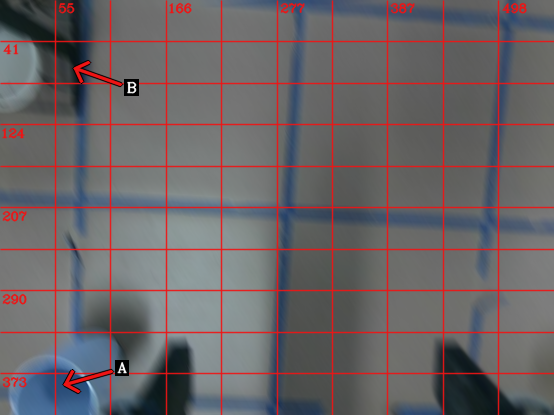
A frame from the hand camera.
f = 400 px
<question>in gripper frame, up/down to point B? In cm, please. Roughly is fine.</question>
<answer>18cm up</answer>
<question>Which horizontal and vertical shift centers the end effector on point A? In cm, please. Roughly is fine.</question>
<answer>25cm to the left; 17cm down</answer>
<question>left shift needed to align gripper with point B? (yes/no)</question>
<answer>yes</answer>
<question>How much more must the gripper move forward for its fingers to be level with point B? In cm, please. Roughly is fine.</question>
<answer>31cm</answer>
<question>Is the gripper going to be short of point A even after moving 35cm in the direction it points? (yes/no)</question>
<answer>no</answer>
